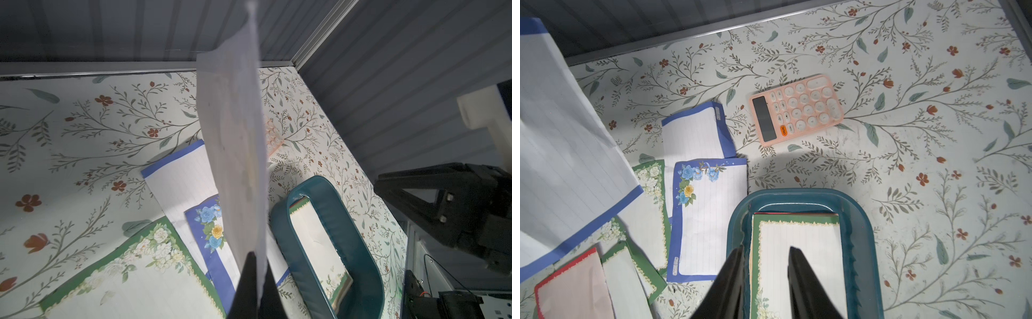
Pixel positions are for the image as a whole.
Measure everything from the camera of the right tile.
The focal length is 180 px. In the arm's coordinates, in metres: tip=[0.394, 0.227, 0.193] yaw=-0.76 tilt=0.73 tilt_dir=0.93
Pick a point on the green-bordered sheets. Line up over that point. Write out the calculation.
Green-bordered sheets: pixel (650, 221)
Where the gripper would land: (782, 226)
Gap right in the picture ≈ -0.212 m
Gap up in the picture ≈ 0.003 m
Picture right, in the arm's axes = (cos(yaw), sin(yaw)) = (cos(-0.76), sin(-0.76)) = (0.725, -0.689)
Picture up, in the arm's axes = (-sin(yaw), cos(yaw)) = (0.689, 0.725)
Move = gap right · picture right + gap up · picture up = -0.212 · (0.725, -0.689) + 0.003 · (0.689, 0.725) = (-0.152, 0.148) m
Target = tip + move = (0.394, 0.227) + (-0.152, 0.148) = (0.242, 0.375) m
Distance to move = √((-0.152)² + 0.148²) = 0.212 m
Lined up before moving (within 0.02 m)? 0.212 ≥ 0.02, so no
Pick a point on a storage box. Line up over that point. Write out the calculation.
Storage box: pixel (860, 221)
Where the gripper would land: (782, 226)
Gap right in the picture ≈ 0.094 m
Gap up in the picture ≈ 0.010 m
Picture right, in the arm's axes = (cos(yaw), sin(yaw)) = (cos(-0.76), sin(-0.76)) = (0.725, -0.689)
Picture up, in the arm's axes = (-sin(yaw), cos(yaw)) = (0.689, 0.725)
Move = gap right · picture right + gap up · picture up = 0.094 · (0.725, -0.689) + 0.010 · (0.689, 0.725) = (0.075, -0.058) m
Target = tip + move = (0.394, 0.227) + (0.075, -0.058) = (0.469, 0.169) m
Distance to move = √(0.075² + (-0.058)²) = 0.095 m
Lined up before moving (within 0.02 m)? 0.095 ≥ 0.02, so no
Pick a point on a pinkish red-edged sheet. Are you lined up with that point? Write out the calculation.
Pinkish red-edged sheet: pixel (572, 287)
Where the gripper would land: (782, 226)
Gap right in the picture ≈ -0.328 m
Gap up in the picture ≈ -0.091 m
Picture right, in the arm's axes = (cos(yaw), sin(yaw)) = (cos(-0.76), sin(-0.76)) = (0.725, -0.689)
Picture up, in the arm's axes = (-sin(yaw), cos(yaw)) = (0.689, 0.725)
Move = gap right · picture right + gap up · picture up = -0.328 · (0.725, -0.689) + (-0.091) · (0.689, 0.725) = (-0.300, 0.160) m
Target = tip + move = (0.394, 0.227) + (-0.300, 0.160) = (0.094, 0.387) m
Distance to move = √((-0.300)² + 0.160²) = 0.340 m
Lined up (within 0.02 m)? 0.340 ≥ 0.02, so no
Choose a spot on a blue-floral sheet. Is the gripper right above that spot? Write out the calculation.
Blue-floral sheet: pixel (708, 215)
Where the gripper would land: (782, 226)
Gap right in the picture ≈ -0.114 m
Gap up in the picture ≈ 0.012 m
Picture right, in the arm's axes = (cos(yaw), sin(yaw)) = (cos(-0.76), sin(-0.76)) = (0.725, -0.689)
Picture up, in the arm's axes = (-sin(yaw), cos(yaw)) = (0.689, 0.725)
Move = gap right · picture right + gap up · picture up = -0.114 · (0.725, -0.689) + 0.012 · (0.689, 0.725) = (-0.074, 0.087) m
Target = tip + move = (0.394, 0.227) + (-0.074, 0.087) = (0.320, 0.314) m
Distance to move = √((-0.074)² + 0.087²) = 0.114 m
Lined up (within 0.02 m)? 0.114 ≥ 0.02, so no
